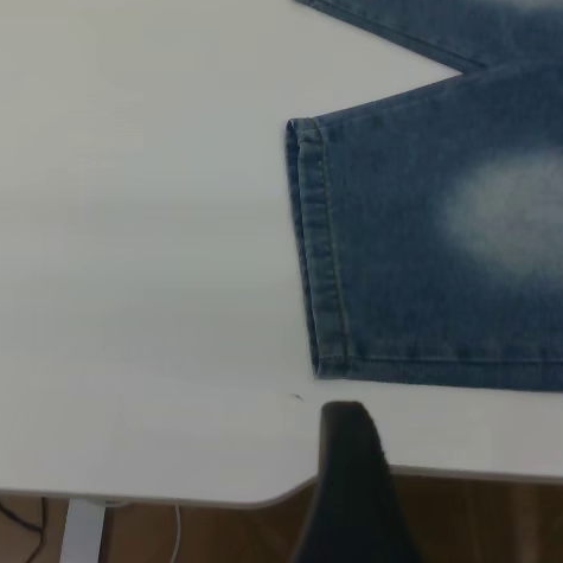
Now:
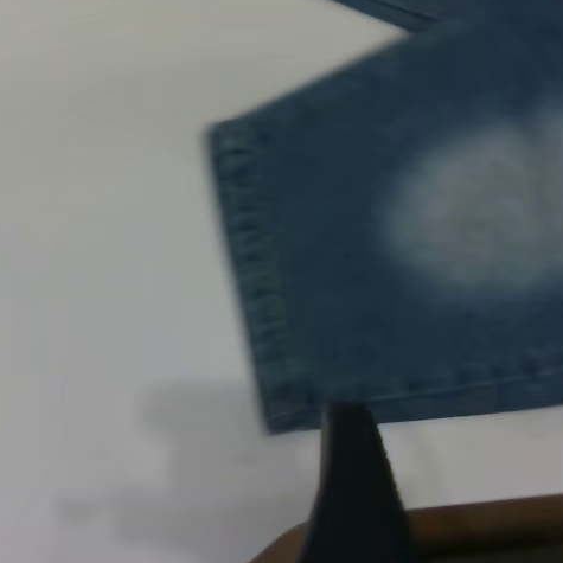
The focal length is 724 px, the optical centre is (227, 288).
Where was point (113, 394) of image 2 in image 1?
[171, 322]
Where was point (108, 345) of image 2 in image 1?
[174, 282]
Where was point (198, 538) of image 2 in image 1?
[233, 459]
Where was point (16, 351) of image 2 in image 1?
[88, 275]
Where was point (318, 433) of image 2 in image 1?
[363, 381]
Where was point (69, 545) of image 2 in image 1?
[105, 447]
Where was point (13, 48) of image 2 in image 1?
[134, 55]
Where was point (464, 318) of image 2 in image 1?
[512, 299]
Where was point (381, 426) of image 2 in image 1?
[425, 383]
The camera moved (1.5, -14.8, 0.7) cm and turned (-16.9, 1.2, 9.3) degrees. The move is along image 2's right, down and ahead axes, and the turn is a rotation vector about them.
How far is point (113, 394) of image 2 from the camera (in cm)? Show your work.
Same point in image 1: (171, 322)
Lens distortion: small
Corrected for the turn = (171, 322) rotated by (16.9, -1.2, -9.3) degrees = (143, 116)
Shift in y = 116 - 394 = -278 px
Pixels from centre = 116 - 288 = -172 px
Depth = (focal length · move down - pixels from centre · move ahead) / shift = (724 · (-14.8) - (-172) · 0.7) / (-278) = (-10715.2 - (-120.4)) / (-278) = -10594.8 / (-278) = 38.1 cm
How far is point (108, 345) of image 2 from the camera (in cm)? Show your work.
Same point in image 1: (174, 282)
Lens distortion: small
Corrected for the turn = (174, 282) rotated by (16.9, -1.2, -9.3) degrees = (138, 73)
Shift in y = 73 - 345 = -272 px
Pixels from centre = 73 - 288 = -215 px
Depth = (focal length · move down - pixels from centre · move ahead) / shift = (724 · (-14.8) - (-215) · 0.7) / (-272) = (-10715.2 - (-150.5)) / (-272) = -10564.7 / (-272) = 38.8 cm
